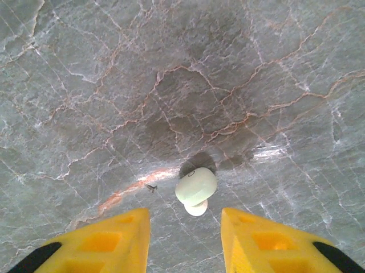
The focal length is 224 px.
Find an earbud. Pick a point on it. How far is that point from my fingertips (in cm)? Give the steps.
Where the fingertips would meet: pixel (185, 217), depth ~ 9.3 cm
Earbud: pixel (196, 190), depth ~ 10.5 cm
Ahead = object depth - fingertip depth = 10.5 - 9.3 = 1.2 cm
Right of the fingertips ~ 0.5 cm
Down from the fingertips ~ -0.9 cm
Straight-line distance = sqrt(ahead**2 + right**2 + down**2) = sqrt(1.2**2 + 0.5**2 + (-0.9)**2) = 1.6 cm
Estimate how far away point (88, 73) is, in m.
0.102
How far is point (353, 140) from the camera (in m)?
0.101
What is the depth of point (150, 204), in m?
0.127
